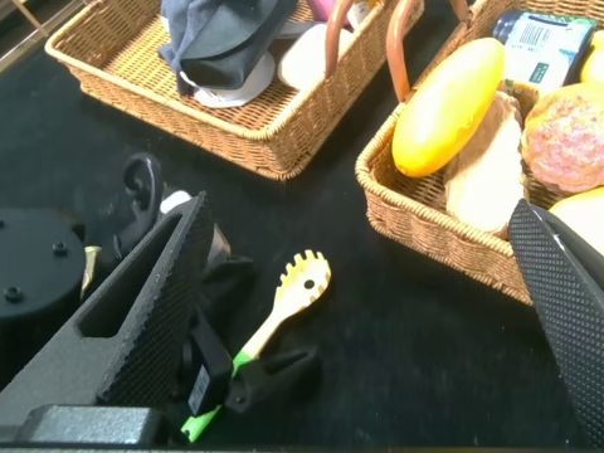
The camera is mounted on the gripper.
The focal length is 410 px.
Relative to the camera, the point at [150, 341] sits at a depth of 9 centimetres.
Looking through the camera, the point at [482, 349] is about 29 centimetres away.
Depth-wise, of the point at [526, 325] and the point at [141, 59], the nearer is the point at [526, 325].
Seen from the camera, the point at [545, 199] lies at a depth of 31 centimetres.
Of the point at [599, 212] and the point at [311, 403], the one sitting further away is the point at [311, 403].
